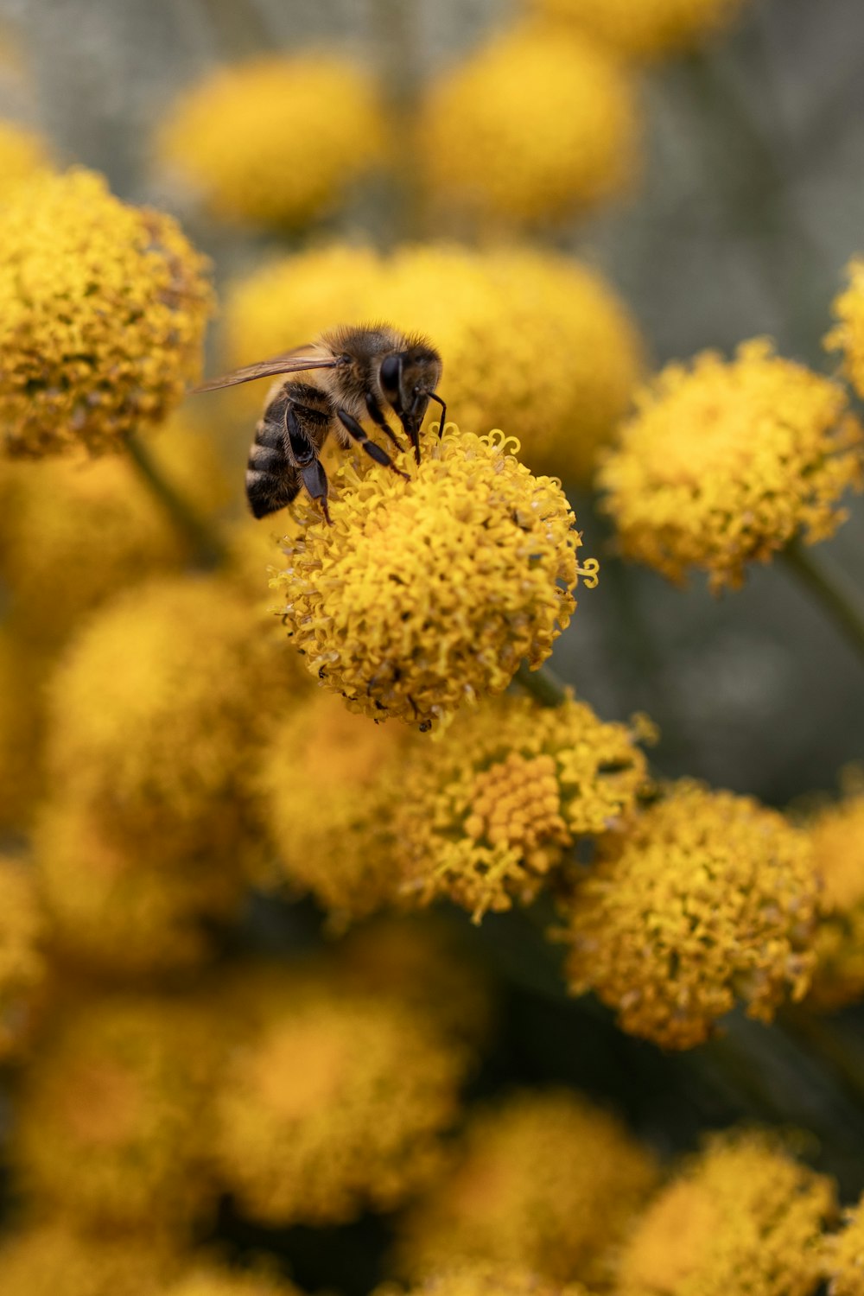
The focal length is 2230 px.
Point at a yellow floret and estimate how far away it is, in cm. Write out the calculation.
Location: (430, 580)
Edge pixels: (303, 652), (565, 499)
Apparent span = sqrt((565 - 303)**2 + (652 - 499)**2) = 303 px
Real span ~ 1.6 cm
Distance = focal length * real span / apparent span = 2230 * 1.6 / 303 = 11.8 cm
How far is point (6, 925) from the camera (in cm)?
16.2
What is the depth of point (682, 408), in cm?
14.4
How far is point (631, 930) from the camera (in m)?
0.13
